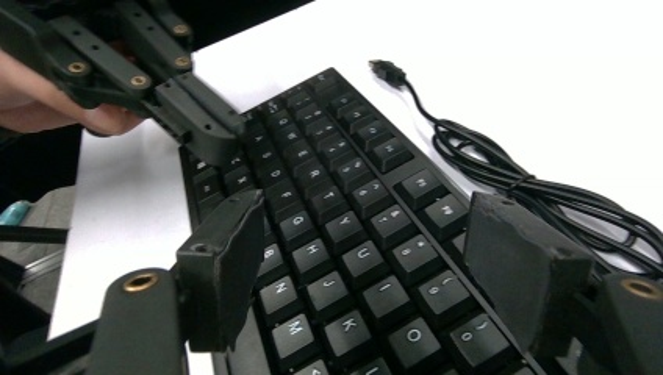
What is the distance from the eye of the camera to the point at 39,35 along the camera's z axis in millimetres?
136

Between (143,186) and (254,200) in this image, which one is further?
(143,186)

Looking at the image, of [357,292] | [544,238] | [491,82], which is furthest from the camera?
[491,82]

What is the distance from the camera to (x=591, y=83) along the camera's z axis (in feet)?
0.668

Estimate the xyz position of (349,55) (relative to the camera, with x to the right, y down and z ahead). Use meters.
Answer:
(0.016, -0.115, 0.296)

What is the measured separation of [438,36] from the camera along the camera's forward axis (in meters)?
0.280

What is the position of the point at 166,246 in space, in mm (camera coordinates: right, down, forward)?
(-98, 35, 202)

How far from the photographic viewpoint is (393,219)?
15.0 centimetres

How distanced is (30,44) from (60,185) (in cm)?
129.3

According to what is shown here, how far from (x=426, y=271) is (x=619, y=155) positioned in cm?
12.2

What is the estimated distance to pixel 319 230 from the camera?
0.538 ft

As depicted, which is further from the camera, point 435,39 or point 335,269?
point 435,39

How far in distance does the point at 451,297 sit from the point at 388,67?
18.1 cm

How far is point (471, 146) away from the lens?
0.624ft

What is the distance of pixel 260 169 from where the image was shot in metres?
0.198

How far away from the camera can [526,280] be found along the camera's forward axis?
0.069 metres

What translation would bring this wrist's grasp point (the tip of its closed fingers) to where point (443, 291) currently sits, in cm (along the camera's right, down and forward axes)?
(3.2, 3.1, 1.2)

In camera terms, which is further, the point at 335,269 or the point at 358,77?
the point at 358,77

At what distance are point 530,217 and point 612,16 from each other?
25.7 cm

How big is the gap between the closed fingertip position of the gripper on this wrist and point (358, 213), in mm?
50

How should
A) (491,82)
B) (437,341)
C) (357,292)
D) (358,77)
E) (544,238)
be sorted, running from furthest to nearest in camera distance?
(358,77) > (491,82) > (357,292) > (437,341) > (544,238)

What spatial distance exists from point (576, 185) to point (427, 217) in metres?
0.080

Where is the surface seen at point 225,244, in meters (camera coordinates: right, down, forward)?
(-0.022, 0.012, 0.069)

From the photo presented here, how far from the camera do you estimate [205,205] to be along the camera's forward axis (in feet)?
0.631

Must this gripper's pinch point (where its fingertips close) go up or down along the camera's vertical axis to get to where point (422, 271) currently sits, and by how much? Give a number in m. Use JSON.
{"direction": "down", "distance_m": 0.026}

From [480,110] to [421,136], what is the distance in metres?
0.042

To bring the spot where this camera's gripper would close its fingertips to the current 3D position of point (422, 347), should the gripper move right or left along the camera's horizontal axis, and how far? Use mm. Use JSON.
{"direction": "right", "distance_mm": 22}
